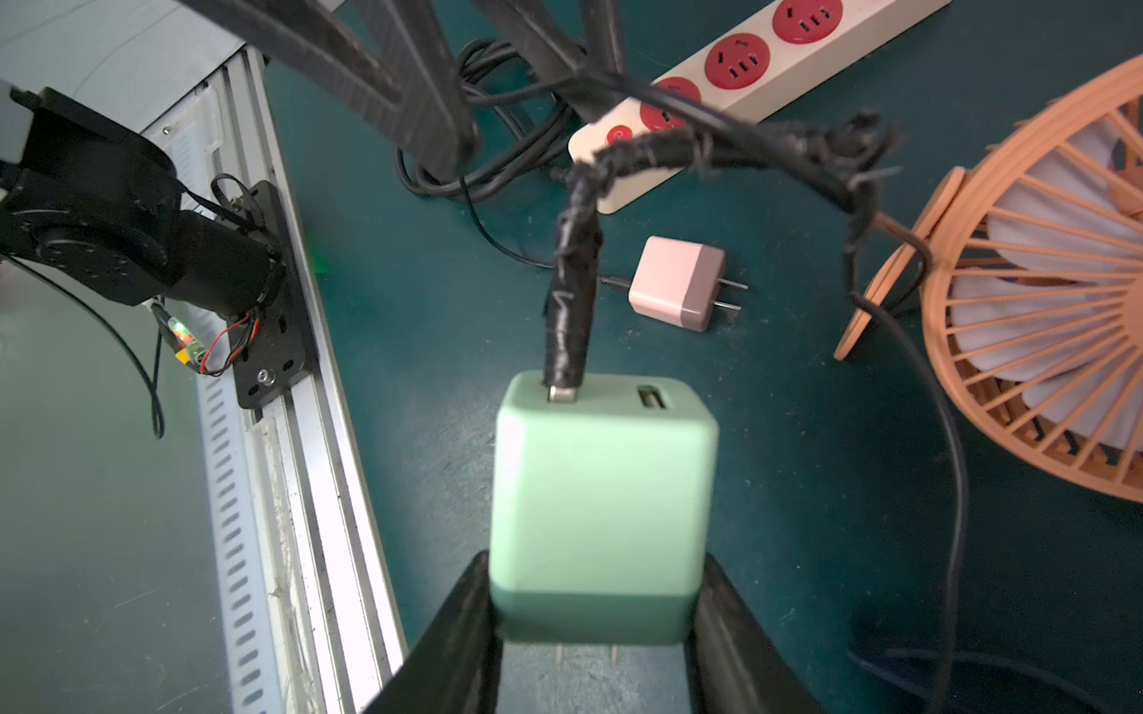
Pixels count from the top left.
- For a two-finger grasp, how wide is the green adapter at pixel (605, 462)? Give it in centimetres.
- The breadth of the green adapter at pixel (605, 462) is about 4.0 cm.
